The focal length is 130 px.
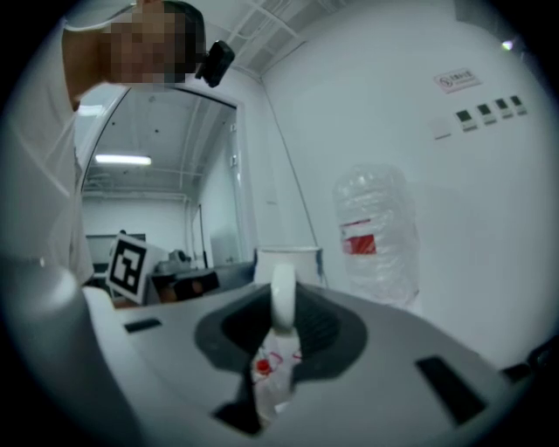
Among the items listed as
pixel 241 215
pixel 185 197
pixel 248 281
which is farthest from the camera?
pixel 185 197

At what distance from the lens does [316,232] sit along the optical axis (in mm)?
718

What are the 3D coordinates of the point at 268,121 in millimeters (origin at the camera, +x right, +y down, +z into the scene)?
(-111, -899, 1013)

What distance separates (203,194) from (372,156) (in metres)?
3.35

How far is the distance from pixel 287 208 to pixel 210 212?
2.15m

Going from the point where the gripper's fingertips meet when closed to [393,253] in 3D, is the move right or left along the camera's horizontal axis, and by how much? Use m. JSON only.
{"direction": "right", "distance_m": 0.301}

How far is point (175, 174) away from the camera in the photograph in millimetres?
2854

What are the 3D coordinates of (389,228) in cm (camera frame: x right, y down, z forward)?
(28.1, 1.7, 28.6)

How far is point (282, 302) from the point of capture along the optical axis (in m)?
0.09

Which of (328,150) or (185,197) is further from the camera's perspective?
(185,197)

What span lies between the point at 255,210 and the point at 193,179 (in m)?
3.62

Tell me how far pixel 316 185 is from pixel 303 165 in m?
0.17

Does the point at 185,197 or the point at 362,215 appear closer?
the point at 362,215

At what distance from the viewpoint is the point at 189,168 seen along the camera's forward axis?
114.21 inches

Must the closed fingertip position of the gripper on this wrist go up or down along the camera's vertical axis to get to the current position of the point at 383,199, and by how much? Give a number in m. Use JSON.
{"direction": "up", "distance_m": 0.112}

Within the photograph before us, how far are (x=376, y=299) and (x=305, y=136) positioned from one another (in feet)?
2.97

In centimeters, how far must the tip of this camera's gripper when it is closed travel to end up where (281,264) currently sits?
1.9

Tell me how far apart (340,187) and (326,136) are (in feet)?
1.46

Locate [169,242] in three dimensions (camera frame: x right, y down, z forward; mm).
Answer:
(-3328, 607, 3203)

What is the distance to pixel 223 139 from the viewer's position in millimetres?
1955

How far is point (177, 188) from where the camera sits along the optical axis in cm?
336.2

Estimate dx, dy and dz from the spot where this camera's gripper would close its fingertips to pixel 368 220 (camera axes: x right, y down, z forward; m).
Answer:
(0.247, -0.057, 0.219)

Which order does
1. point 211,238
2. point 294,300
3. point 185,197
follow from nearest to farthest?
1. point 294,300
2. point 211,238
3. point 185,197

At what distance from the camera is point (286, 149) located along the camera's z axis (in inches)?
34.10

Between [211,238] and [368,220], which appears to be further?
[211,238]

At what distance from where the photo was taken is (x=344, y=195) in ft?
1.28

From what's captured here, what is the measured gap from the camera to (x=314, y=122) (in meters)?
0.70
